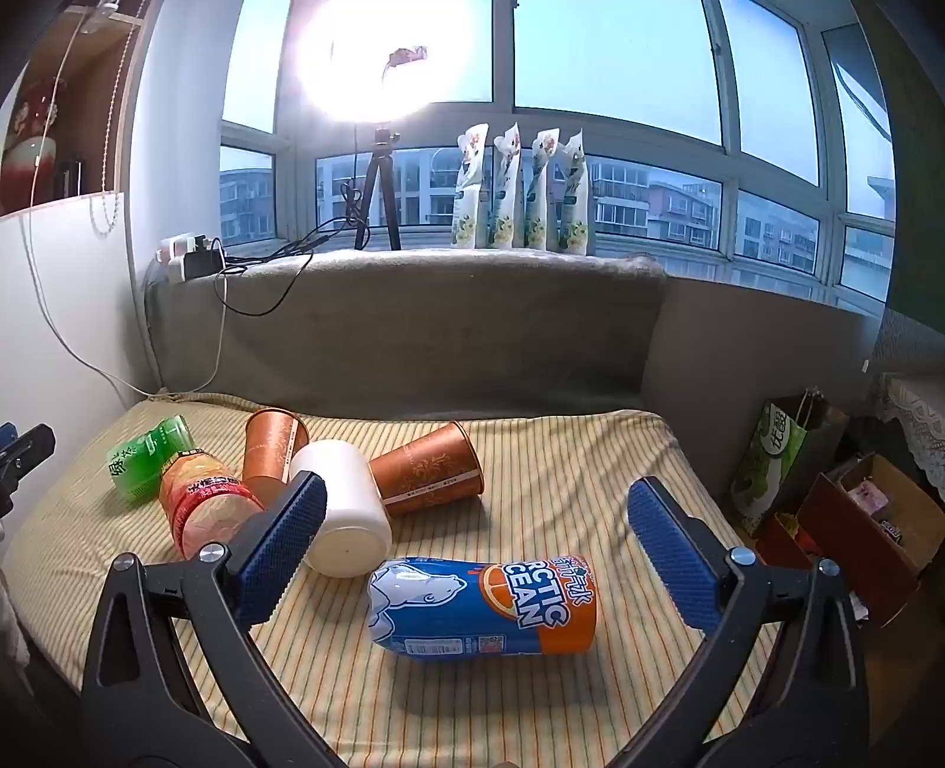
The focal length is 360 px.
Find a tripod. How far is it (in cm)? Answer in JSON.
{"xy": [385, 139], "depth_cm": 46.0}
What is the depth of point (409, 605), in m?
0.157
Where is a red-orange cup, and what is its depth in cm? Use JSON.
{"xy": [431, 470], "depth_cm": 28.1}
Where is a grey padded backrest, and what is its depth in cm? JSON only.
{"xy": [408, 334], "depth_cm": 45.6}
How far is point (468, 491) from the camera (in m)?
0.292
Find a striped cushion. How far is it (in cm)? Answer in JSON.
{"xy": [559, 475], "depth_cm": 34.0}
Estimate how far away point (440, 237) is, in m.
1.137
